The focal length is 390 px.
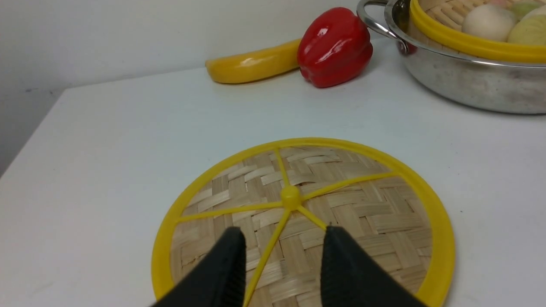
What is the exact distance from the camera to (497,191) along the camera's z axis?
31.0cm

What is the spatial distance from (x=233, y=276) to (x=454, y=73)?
0.349m

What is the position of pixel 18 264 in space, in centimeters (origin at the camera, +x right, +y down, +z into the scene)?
(-20.4, 9.0, 31.4)

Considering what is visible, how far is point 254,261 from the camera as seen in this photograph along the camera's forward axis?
26.5 centimetres

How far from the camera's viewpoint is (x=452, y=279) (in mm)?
255

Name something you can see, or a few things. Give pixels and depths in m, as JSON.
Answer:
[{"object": "lid", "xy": [368, 213], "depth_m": 0.286}, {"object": "pot wall", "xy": [473, 91], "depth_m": 0.372}]

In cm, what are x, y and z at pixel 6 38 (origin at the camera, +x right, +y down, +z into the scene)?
(-34.7, -15.1, 51.3)

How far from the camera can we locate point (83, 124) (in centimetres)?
48.2

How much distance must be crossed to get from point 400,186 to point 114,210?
248mm

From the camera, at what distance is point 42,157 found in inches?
17.15

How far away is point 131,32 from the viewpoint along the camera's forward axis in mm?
526

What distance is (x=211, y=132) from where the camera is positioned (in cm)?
43.1

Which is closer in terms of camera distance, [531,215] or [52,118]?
[531,215]

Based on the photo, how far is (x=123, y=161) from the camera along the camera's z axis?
0.408m

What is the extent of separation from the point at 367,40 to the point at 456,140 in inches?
6.43

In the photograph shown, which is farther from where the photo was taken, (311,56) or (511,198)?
(311,56)

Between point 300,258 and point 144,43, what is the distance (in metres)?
0.403

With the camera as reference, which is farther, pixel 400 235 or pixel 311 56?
pixel 311 56
